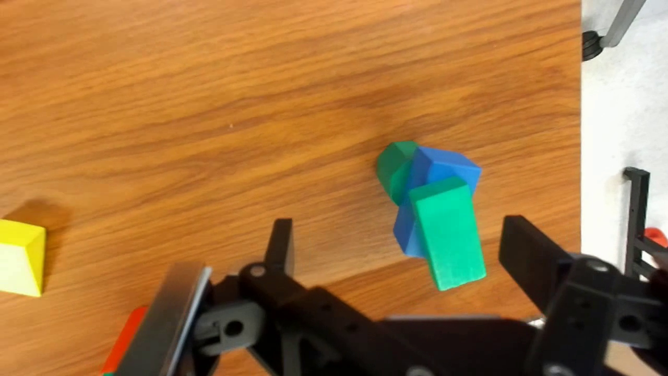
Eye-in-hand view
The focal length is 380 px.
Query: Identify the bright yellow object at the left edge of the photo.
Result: It is a yellow block, partly cut off by the edge of the photo.
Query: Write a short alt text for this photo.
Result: A black robotic gripper hovers over colored blocks on a wood-grain tabletop.
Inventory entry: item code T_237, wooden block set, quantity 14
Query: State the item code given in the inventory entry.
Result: T_237
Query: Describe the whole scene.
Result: A wood-grain table is seen from above, with green and blue blocks clustered between the dark jaws of a gripper. A yellow block sits at the left edge, and part of a red object shows near the bottom. Beyond the table's right edge is a pale floor with some dark metal parts.
Query: Judging by depth only, is point <455, 85> nearer to the viewer than the blue brick near <449, 165>? Reply YES or NO.
Result: NO.
